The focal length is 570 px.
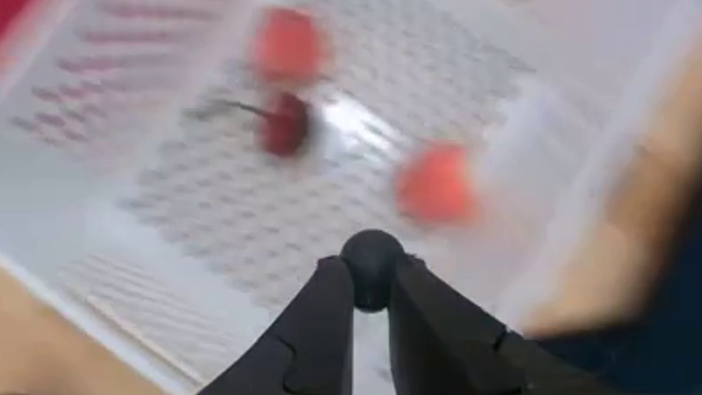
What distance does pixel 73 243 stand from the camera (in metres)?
0.223

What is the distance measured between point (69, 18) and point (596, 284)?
0.802ft

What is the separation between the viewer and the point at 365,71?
0.244 meters

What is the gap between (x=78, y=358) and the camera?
0.709 feet

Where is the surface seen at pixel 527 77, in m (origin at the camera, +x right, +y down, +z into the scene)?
(0.076, -0.052, 0.251)

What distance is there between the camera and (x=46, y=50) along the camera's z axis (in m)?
0.232

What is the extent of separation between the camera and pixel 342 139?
23.8 centimetres

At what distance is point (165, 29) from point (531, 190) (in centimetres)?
16.7

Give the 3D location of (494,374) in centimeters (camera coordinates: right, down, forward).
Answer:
(1.6, 2.0, 6.5)

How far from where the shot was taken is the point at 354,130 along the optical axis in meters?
0.239

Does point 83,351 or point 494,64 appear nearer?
point 83,351

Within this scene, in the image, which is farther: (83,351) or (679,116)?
(679,116)

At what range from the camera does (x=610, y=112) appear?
0.824 ft

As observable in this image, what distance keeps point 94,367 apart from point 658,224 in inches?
9.18

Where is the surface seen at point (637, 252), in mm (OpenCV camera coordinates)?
(116, 22, 242)

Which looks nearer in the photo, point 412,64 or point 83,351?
point 83,351

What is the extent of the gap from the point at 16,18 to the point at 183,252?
0.122 m

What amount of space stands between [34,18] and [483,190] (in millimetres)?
202

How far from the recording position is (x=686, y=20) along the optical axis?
0.860 feet

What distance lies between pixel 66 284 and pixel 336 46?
147 mm

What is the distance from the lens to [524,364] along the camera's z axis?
6.7cm
